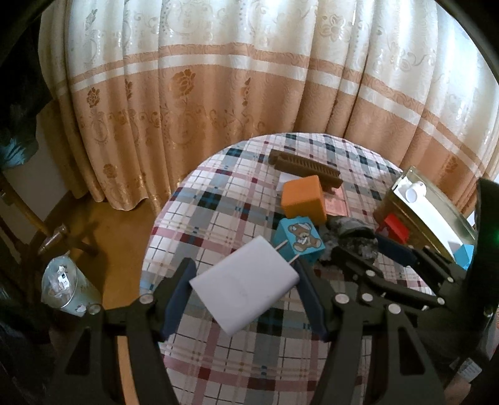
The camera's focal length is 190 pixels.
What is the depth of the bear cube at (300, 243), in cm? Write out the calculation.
Physical size ≈ 4.9 cm
Edge pixels: (281, 219), (315, 261)
Apparent size = √((315 − 281)² + (261 − 219)²) = 54 px
Depth = focal length × physical size ÷ apparent size = 190 × 4.9 ÷ 54 = 17.2 cm
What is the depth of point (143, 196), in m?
0.88
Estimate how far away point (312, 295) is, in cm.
8.0
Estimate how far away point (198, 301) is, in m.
0.13
